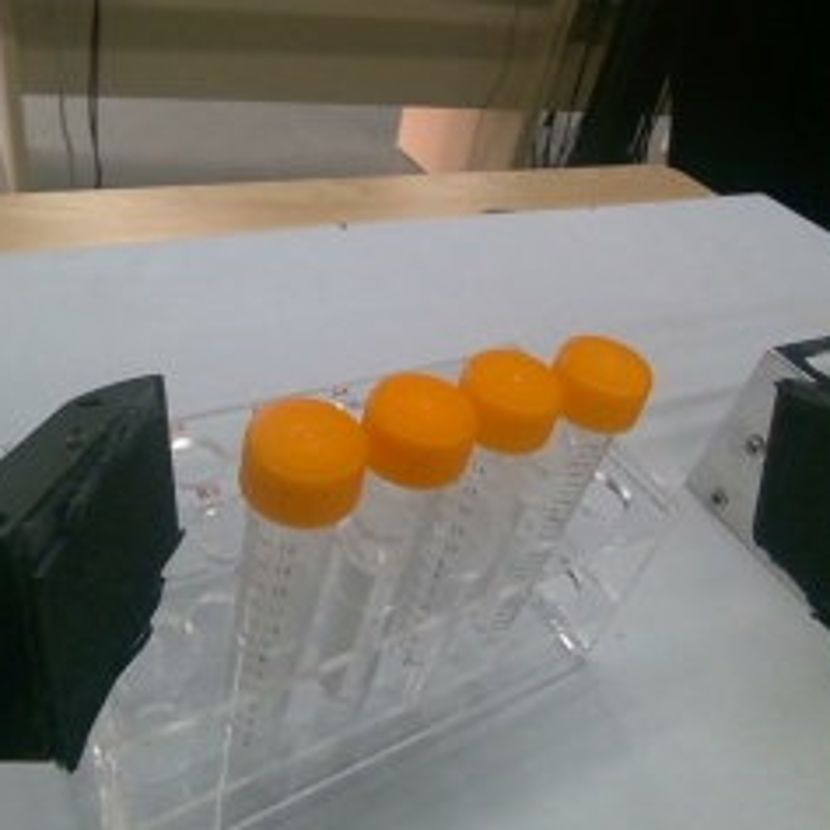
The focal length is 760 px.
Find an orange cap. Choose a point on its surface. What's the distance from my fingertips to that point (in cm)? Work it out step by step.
Where the fingertips would meet: pixel (452, 460), depth ≈ 11.4 cm
Orange cap: pixel (302, 460), depth ≈ 12.3 cm
Forward = object depth - fingertip depth = 12.3 - 11.4 = 0.9 cm
Right of the fingertips ≈ -2.3 cm
Down from the fingertips ≈ 0.1 cm
Straight-line distance = √(forward² + right² + down²) = √(0.9² + (-2.3)² + 0.1²) = 2.5 cm
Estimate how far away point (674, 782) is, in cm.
22.2
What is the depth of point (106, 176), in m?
1.889
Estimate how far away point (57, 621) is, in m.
0.068
